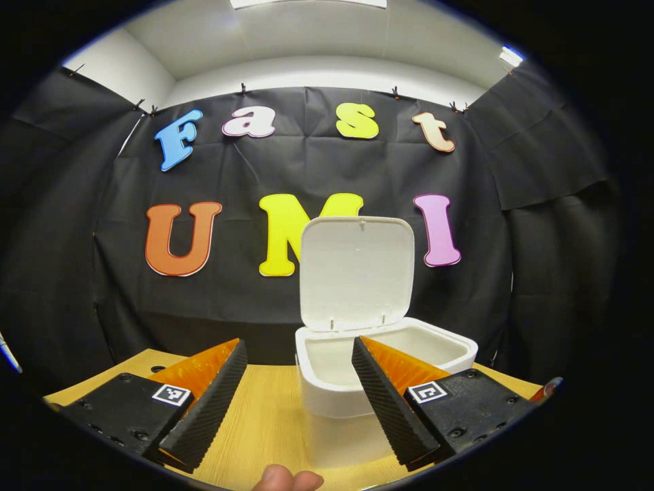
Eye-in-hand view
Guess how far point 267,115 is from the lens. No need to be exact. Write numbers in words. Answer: seventy-three centimetres
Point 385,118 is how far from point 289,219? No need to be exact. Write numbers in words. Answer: seventy-three centimetres
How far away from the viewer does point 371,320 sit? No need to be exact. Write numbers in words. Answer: thirty-two centimetres
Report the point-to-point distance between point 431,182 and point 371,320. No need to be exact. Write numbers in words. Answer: seventy centimetres
